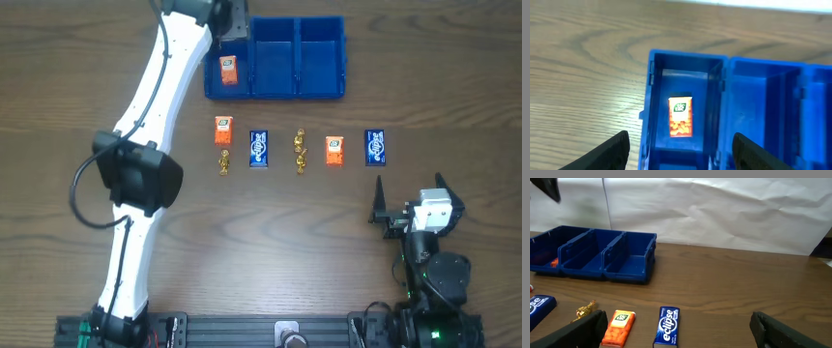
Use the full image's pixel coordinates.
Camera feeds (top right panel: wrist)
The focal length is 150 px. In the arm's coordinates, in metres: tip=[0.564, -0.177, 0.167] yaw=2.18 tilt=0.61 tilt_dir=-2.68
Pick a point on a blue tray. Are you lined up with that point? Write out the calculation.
Blue tray: pixel (765, 94)
Spot straight below the gripper: (674, 121)
Offset right in the picture ≈ 0.152 m
Offset up in the picture ≈ 0.045 m
Picture right, in the arm's axes = (cos(yaw), sin(yaw)) = (cos(2.18), sin(2.18)) = (-0.572, 0.820)
Picture up, in the arm's axes = (-sin(yaw), cos(yaw)) = (-0.820, -0.572)
Move = offset right · picture right + offset up · picture up = 0.152 · (-0.572, 0.820) + 0.045 · (-0.820, -0.572) = (-0.124, 0.099) m
Target = tip + move = (0.564, -0.177) + (-0.124, 0.099) = (0.440, -0.078) m
Distance to move = √((-0.124)² + 0.099²) = 0.159 m
Lined up (within 0.02 m)? 0.159 ≥ 0.02, so no
